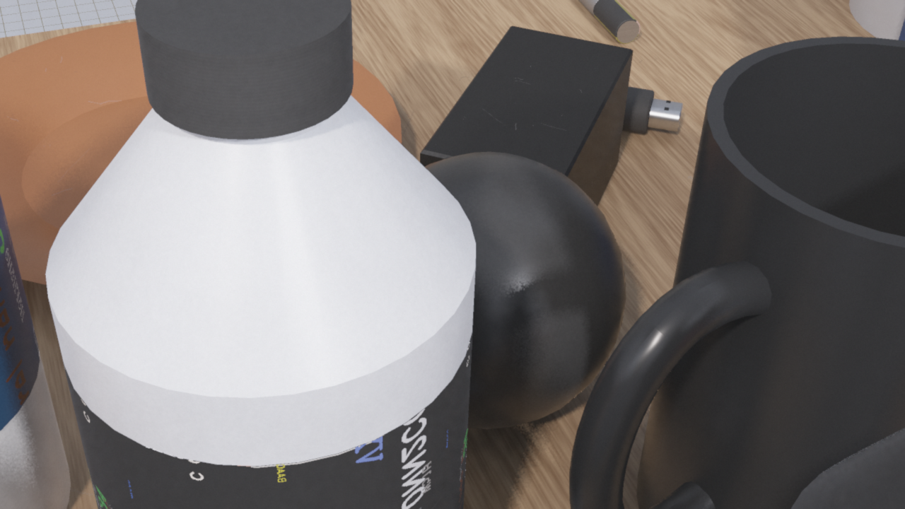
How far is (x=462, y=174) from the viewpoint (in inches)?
10.66

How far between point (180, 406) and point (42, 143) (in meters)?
0.24

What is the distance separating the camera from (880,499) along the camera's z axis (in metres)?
0.14

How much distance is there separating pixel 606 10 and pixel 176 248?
32.4 cm

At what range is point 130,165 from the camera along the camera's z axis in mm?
176

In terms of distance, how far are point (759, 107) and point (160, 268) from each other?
0.13 metres

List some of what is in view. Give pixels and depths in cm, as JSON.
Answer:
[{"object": "bottle", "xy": [264, 282], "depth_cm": 16.8}]

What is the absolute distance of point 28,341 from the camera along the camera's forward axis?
247 millimetres

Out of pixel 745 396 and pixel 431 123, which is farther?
pixel 431 123

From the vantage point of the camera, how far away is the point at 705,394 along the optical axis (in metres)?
0.23

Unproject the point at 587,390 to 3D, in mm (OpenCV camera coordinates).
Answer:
(35, 35, 311)

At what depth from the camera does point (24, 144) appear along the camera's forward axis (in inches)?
15.11

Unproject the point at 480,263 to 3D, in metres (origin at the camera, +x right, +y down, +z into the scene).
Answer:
(0.006, 0.002, 0.257)

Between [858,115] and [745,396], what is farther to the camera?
[858,115]

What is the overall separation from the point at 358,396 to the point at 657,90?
11.22 inches

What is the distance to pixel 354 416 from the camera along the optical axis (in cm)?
17.6

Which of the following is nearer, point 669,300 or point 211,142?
point 211,142

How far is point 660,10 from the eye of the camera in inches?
19.02
